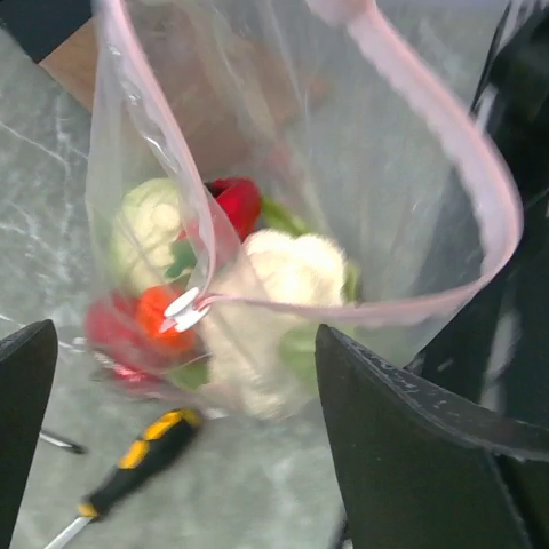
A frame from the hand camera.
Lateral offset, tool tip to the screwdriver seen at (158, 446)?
Left by 2.9 cm.
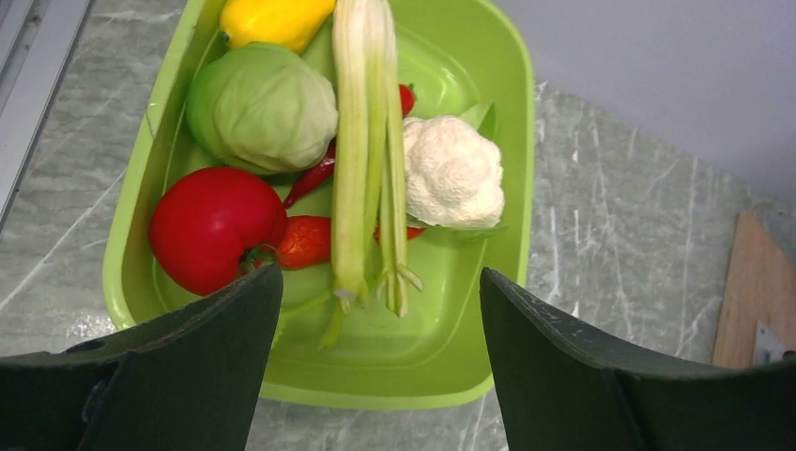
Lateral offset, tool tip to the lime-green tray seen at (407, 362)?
Right by 1.5 cm.
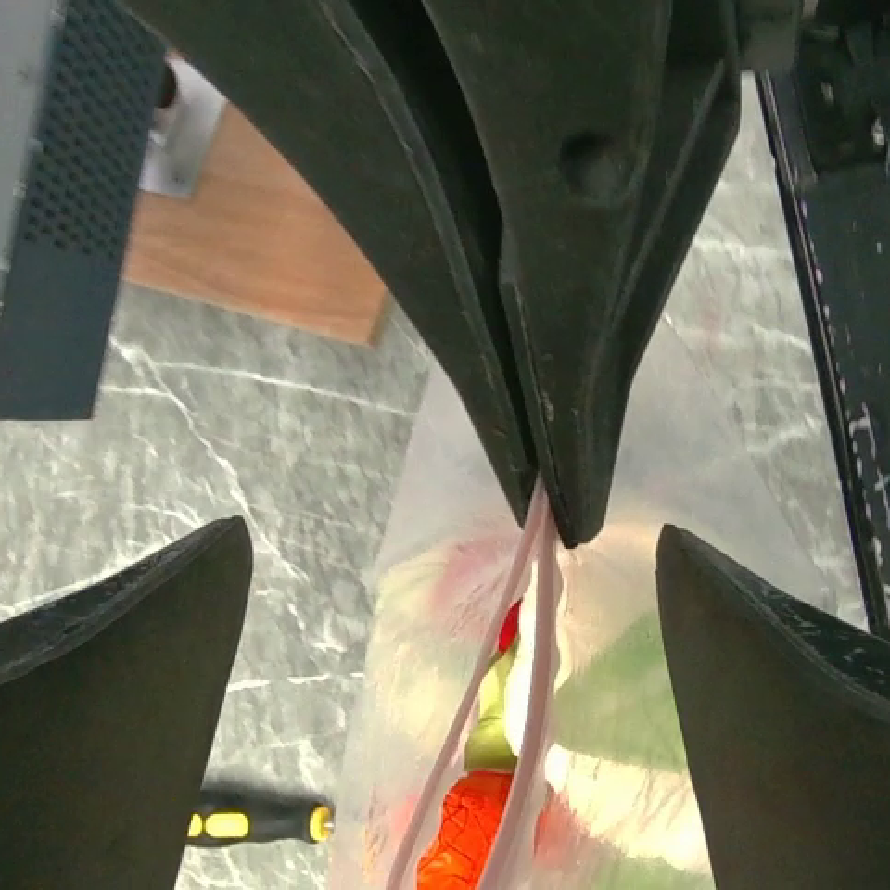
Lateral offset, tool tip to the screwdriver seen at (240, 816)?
Left by 13.0 cm.
